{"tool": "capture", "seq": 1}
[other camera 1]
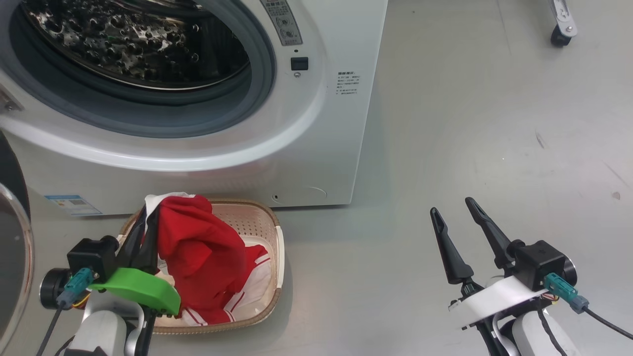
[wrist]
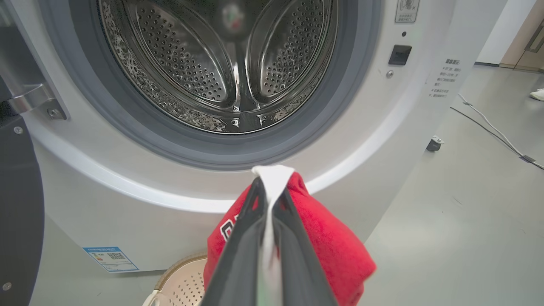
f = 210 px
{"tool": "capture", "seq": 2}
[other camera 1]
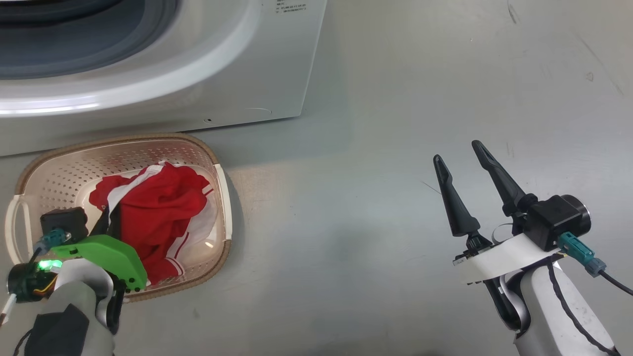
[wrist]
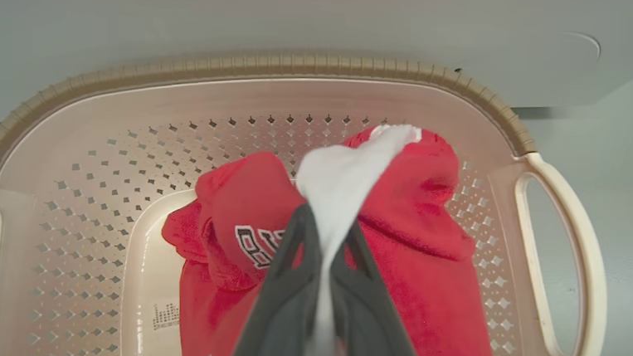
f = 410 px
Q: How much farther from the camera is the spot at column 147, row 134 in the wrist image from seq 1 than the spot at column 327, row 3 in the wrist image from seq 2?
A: 0.042 metres
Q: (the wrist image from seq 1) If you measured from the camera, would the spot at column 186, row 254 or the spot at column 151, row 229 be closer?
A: The spot at column 151, row 229
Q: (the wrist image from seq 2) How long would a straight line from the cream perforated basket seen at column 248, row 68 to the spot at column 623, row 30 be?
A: 0.215 metres
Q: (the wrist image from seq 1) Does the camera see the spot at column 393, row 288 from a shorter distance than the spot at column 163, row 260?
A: Nope
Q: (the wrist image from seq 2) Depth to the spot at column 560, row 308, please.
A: 0.358 metres
